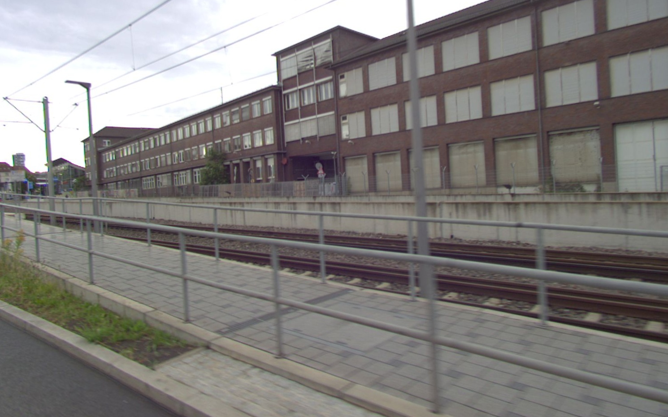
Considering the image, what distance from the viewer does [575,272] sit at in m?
8.65

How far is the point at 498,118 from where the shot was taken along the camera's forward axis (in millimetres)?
35812

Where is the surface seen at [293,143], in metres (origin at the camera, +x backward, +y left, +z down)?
(-54.25, 4.98, -7.73)

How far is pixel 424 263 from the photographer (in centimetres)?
1022

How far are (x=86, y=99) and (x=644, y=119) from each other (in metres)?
32.3

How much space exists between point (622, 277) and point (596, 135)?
2770 cm

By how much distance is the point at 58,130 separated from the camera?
26.3 m

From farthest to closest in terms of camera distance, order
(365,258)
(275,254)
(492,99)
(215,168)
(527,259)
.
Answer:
1. (215,168)
2. (492,99)
3. (275,254)
4. (365,258)
5. (527,259)

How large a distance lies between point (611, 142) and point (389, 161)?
60.5 feet

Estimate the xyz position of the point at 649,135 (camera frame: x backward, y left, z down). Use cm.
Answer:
(-2989, -2042, -465)

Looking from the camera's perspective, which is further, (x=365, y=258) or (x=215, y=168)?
(x=215, y=168)

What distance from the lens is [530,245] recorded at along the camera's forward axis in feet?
39.9

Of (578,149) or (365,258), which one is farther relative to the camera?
(578,149)

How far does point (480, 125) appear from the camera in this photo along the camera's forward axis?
3689 centimetres

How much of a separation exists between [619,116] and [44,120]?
36515mm

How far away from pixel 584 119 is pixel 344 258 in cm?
2782

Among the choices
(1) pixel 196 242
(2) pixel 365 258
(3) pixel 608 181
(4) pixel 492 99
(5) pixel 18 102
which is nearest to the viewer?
(2) pixel 365 258

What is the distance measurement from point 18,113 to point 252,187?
98.3ft

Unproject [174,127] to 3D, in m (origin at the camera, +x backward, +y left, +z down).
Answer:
(-76.16, 27.86, -13.67)

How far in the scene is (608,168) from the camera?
31.2 m

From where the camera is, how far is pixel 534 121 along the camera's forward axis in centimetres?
3408

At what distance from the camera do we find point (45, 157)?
25831 mm

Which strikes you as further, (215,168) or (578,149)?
(215,168)
